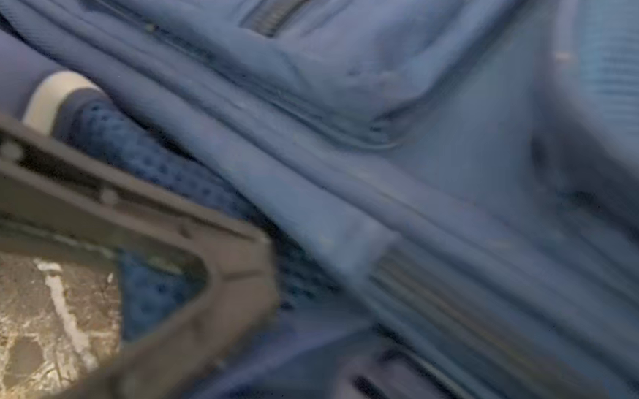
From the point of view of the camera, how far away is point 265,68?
0.11 m

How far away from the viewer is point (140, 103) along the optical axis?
11.9cm

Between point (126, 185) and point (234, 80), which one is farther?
point (234, 80)

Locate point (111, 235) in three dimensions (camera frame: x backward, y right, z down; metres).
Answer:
(-0.077, -0.034, 0.005)

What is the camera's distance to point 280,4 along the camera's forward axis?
5.17 inches

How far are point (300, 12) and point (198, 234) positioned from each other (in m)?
0.07

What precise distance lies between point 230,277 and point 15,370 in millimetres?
144

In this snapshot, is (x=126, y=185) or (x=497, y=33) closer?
(x=126, y=185)

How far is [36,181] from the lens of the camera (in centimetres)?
6.6

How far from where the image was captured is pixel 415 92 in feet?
0.37

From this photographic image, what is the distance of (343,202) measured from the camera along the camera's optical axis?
0.328 ft

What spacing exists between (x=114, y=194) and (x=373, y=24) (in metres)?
0.07

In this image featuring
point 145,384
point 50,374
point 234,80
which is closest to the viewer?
point 145,384

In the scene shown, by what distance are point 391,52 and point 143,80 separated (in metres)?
0.06

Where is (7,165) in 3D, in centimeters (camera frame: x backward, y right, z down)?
(-6.4, -4.3, -0.4)

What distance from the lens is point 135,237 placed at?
0.08 m

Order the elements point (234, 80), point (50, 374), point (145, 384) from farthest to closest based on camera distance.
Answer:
point (50, 374) → point (234, 80) → point (145, 384)

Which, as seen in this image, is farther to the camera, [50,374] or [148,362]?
[50,374]

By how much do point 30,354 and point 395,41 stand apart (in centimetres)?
17.1

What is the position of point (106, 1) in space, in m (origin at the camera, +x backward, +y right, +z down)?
(-0.142, -0.066, -0.057)

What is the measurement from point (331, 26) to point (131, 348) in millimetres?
86

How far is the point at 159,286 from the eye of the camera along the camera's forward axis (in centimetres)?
8.5

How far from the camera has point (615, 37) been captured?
0.309 ft
